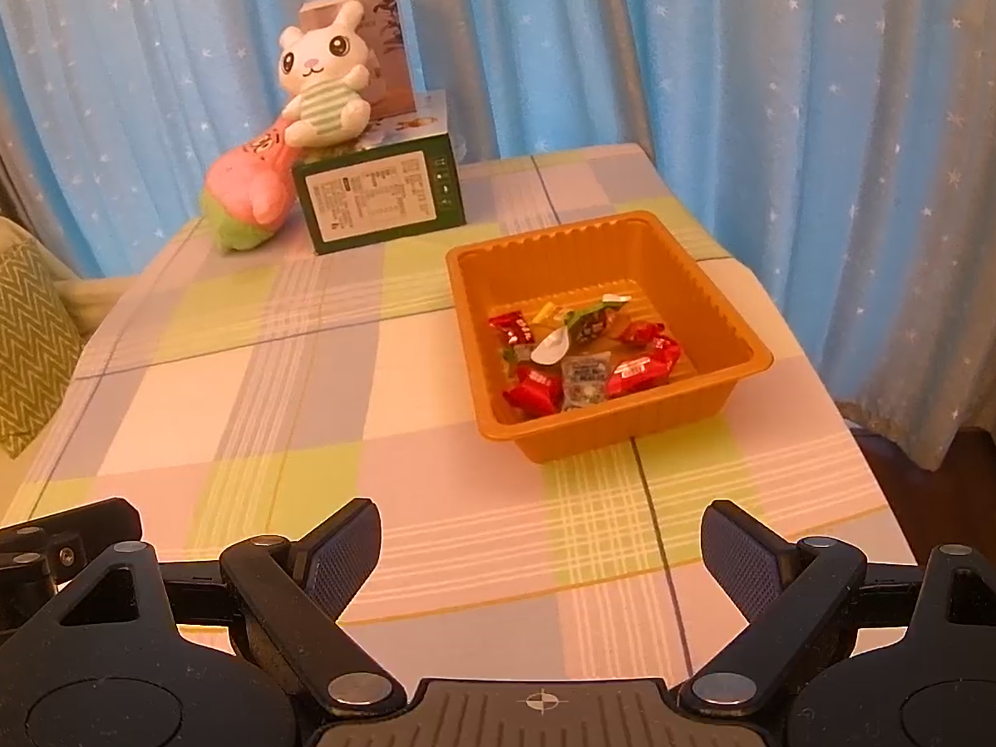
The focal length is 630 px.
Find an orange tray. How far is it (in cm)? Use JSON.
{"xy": [633, 256], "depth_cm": 63.6}
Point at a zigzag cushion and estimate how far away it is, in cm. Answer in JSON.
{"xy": [18, 350], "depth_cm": 105.2}
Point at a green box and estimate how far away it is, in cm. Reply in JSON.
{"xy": [392, 184], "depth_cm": 73.8}
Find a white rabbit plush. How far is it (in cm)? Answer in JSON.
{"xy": [323, 65], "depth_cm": 67.7}
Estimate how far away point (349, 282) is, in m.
0.71
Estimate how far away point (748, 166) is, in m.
1.00
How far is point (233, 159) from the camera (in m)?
0.78
